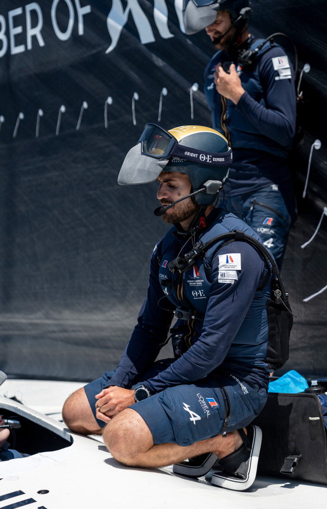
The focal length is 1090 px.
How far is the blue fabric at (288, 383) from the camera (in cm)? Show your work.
Edge pixels: (268, 384), (308, 384)
Actual span ~ 17.9 cm
Span in pixels = 308 - 268 = 40 px
Distance from the camera = focal length * actual span / span in pixels = 1090 * 17.9 / 40 = 487.8 cm
